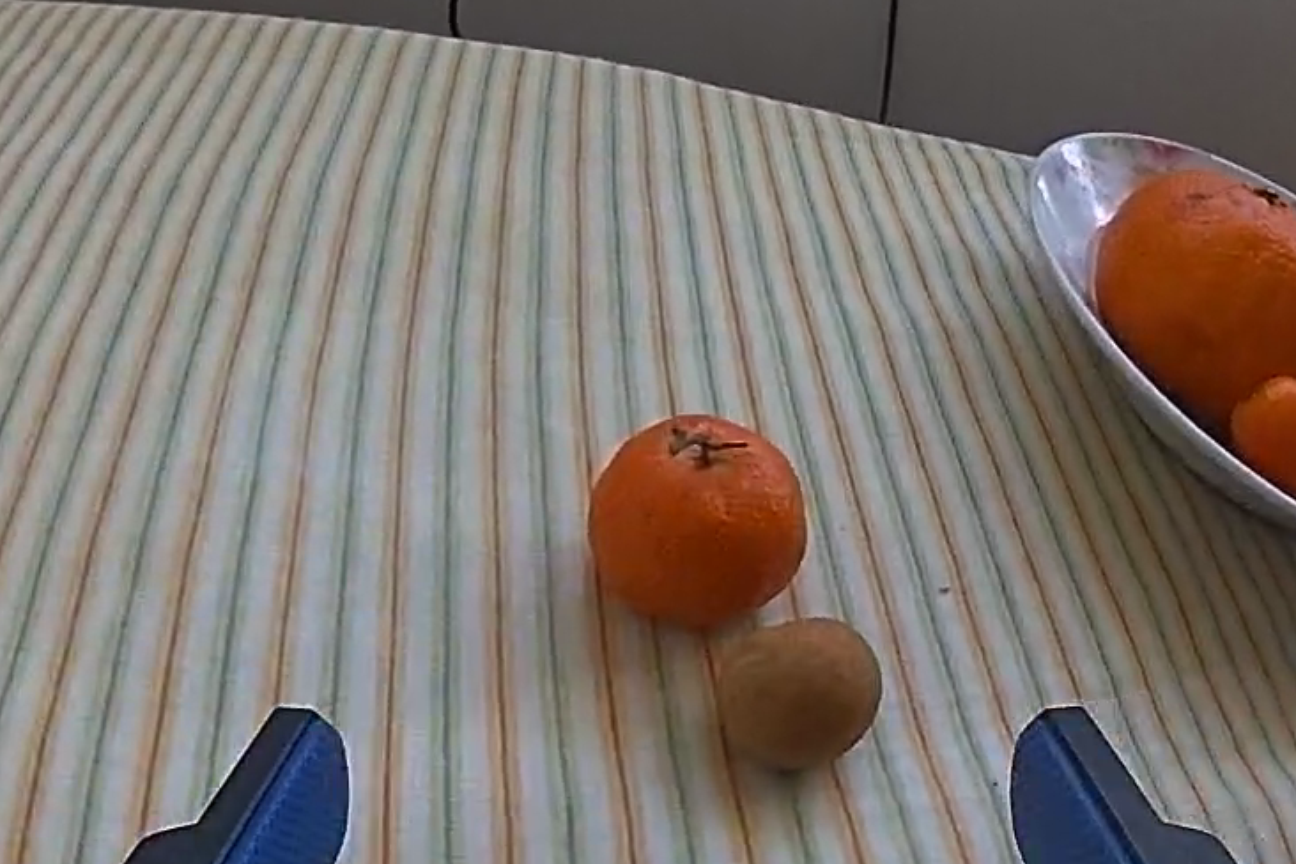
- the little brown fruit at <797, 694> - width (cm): 3
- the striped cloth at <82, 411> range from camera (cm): 19
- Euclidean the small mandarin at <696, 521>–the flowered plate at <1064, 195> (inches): 7
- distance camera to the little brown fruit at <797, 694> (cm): 17
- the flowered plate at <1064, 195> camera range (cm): 29
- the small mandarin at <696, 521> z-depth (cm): 18
